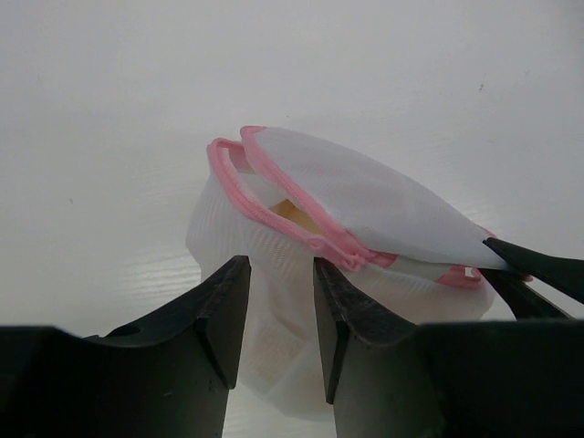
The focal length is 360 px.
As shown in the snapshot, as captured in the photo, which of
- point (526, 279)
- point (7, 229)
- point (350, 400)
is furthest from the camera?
point (7, 229)

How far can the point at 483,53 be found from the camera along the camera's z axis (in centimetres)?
31.1

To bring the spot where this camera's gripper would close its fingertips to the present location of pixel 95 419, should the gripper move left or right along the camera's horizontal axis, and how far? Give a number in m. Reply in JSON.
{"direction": "left", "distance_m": 0.020}

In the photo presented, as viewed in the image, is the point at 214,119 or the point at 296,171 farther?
the point at 214,119

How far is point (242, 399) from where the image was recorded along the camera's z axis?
10.62 inches

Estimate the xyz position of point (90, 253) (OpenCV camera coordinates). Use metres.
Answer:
(-0.164, 0.023, 0.286)

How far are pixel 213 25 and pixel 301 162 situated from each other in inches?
8.99

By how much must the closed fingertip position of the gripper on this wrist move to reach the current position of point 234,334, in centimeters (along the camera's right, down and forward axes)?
(-1.5, 2.2, -2.6)

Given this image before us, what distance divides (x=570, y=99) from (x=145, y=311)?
398 millimetres

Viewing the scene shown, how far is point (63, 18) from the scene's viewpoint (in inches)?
12.45

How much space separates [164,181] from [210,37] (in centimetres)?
13.5

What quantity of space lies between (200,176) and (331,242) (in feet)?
0.597

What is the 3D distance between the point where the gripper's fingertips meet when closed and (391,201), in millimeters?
53

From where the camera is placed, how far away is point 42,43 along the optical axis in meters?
0.313

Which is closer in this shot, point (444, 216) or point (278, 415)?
point (444, 216)

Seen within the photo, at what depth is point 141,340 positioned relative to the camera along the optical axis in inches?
2.52

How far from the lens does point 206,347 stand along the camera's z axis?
86 mm

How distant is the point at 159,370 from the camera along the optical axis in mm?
57

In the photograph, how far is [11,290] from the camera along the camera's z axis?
282 mm

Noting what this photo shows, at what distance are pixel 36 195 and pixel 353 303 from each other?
0.308m

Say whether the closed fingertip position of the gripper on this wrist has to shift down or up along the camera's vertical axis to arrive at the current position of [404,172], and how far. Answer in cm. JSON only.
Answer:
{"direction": "up", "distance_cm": 5.9}

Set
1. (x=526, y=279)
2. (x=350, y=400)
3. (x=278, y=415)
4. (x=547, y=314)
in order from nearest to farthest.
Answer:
1. (x=350, y=400)
2. (x=547, y=314)
3. (x=526, y=279)
4. (x=278, y=415)

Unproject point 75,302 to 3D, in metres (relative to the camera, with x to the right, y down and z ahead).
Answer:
(-0.174, 0.062, 0.280)

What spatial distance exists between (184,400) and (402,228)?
0.343 ft

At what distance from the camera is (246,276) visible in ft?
0.500

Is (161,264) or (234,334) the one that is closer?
(234,334)

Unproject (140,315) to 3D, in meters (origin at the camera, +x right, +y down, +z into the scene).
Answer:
(-0.121, 0.072, 0.279)
